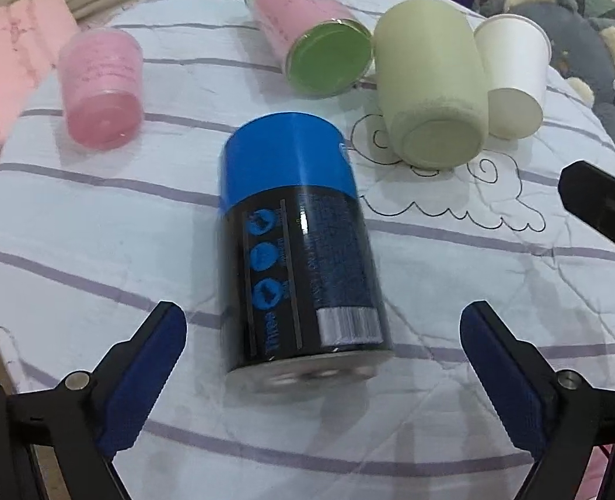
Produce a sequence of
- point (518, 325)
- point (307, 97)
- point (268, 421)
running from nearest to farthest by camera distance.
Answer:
point (268, 421) < point (518, 325) < point (307, 97)

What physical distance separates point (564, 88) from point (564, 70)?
44.9 cm

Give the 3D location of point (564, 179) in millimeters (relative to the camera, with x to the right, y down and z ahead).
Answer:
(87, -21, 98)

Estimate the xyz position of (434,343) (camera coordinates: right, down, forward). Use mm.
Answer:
(62, 48, 167)

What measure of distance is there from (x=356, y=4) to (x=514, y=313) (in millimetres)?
329

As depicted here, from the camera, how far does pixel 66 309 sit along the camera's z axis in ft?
0.542

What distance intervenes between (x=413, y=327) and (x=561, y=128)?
0.752 feet

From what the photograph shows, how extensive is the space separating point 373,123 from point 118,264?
18.5 cm

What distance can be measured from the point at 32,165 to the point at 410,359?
0.919ft

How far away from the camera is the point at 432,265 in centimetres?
18.7

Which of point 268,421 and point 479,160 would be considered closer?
point 268,421

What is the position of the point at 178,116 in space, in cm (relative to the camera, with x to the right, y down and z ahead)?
(-9.2, -9.1, 22.9)

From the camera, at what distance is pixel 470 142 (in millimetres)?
185

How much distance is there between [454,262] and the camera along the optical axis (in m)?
0.188

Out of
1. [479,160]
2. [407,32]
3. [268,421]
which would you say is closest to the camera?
[268,421]

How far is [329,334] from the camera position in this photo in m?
0.110

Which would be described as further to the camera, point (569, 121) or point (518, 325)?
point (569, 121)

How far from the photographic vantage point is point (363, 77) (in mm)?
255

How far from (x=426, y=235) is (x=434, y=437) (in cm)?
10.9

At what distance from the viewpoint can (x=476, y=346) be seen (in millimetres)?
101

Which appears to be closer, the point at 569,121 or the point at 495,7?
the point at 569,121

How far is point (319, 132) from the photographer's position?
0.150 m

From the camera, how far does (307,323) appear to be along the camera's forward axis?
4.37 inches
